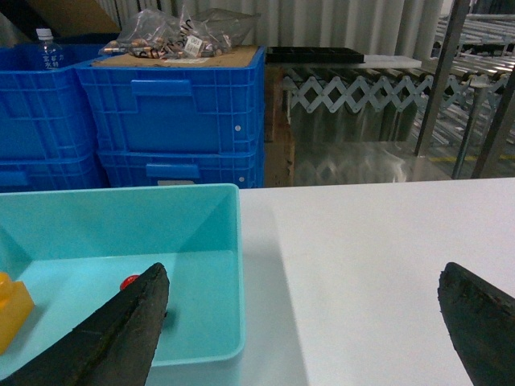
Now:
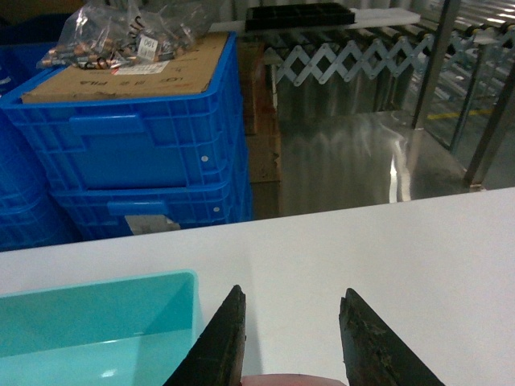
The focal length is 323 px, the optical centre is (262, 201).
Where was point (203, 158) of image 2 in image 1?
[236, 128]
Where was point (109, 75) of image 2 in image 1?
[159, 62]
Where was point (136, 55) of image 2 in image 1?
[183, 50]
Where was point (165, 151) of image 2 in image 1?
[205, 118]
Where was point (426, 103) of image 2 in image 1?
[428, 132]
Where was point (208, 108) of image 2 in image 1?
[247, 81]
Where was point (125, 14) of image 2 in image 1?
[177, 19]
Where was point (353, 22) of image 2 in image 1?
[362, 61]
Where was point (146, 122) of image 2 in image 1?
[194, 89]
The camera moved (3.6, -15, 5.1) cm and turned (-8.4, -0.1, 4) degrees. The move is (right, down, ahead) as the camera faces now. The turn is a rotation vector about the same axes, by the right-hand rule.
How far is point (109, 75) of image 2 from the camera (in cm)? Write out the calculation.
In image 1: (159, 62)
Lens distortion: small
Corrected for the turn = (159, 62) rotated by (8.4, 0.1, -4) degrees = (140, 10)
Disparity in y = 10 − 75 = -65 px
Pixels from centre = 10 − 201 = -191 px
Depth = (focal length × move down − pixels from centre × move ahead) ÷ disparity = (323 × (-15) − (-191) × 5.1) ÷ (-65) = (-4845 − (-974.1)) ÷ (-65) = -3870.9 ÷ (-65) = 59.6 cm
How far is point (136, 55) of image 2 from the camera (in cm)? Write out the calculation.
In image 1: (183, 50)
Lens distortion: small
Corrected for the turn = (183, 50) rotated by (8.4, 0.1, -4) degrees = (164, -6)
Disparity in y = -6 − 55 = -61 px
Pixels from centre = -6 − 201 = -207 px
Depth = (focal length × move down − pixels from centre × move ahead) ÷ disparity = (323 × (-15) − (-207) × 5.1) ÷ (-61) = (-4845 − (-1055.7)) ÷ (-61) = -3789.3 ÷ (-61) = 62.1 cm
